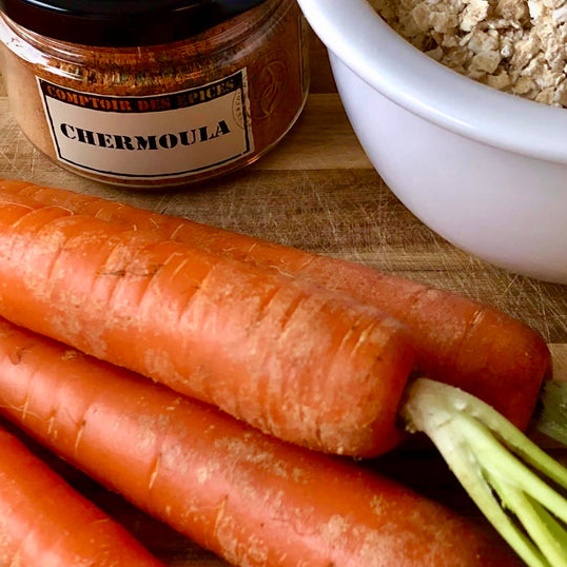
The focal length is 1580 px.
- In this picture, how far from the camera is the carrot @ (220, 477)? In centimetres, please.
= 32.4
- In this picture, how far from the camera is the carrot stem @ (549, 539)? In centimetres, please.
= 29.6
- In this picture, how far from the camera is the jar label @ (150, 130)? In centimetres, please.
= 37.2
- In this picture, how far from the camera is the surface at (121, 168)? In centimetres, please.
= 38.4
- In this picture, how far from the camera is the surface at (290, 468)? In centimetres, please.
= 32.3
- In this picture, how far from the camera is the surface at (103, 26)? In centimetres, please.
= 34.8
